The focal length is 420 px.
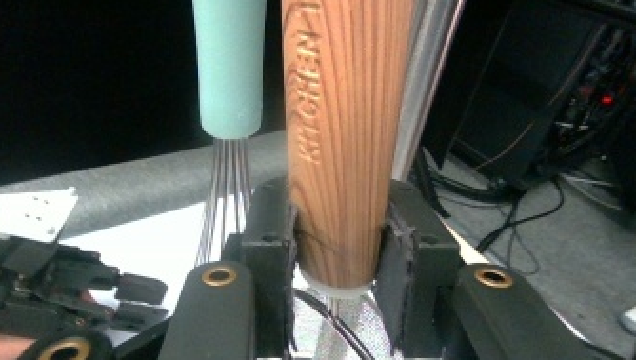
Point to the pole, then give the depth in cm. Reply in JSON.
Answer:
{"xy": [435, 52], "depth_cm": 11.8}

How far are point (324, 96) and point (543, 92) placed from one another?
4.882 ft

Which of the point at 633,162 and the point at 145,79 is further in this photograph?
the point at 633,162

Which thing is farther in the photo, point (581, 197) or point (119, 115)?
point (581, 197)

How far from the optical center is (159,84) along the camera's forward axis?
1267 mm

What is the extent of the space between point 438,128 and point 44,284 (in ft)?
4.589

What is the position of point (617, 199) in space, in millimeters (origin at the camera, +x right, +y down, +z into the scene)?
(1216, 79, 1755)

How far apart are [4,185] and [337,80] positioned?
146.5cm

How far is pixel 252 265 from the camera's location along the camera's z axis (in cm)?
7.6

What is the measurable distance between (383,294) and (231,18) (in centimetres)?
8.4

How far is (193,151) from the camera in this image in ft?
4.872

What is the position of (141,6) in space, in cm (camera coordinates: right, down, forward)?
(-48.2, -47.4, 111.3)

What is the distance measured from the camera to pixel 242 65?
0.412 ft

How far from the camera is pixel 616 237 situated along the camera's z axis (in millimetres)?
1567

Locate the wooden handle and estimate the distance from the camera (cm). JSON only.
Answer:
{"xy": [345, 109], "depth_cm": 7.6}

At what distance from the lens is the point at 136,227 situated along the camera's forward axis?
1.518 ft

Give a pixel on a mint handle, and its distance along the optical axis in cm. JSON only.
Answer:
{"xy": [229, 52], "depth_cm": 12.2}

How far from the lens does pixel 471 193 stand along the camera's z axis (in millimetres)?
1634

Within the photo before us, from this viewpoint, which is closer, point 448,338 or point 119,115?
point 448,338

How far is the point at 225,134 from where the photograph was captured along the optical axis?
13.7 centimetres
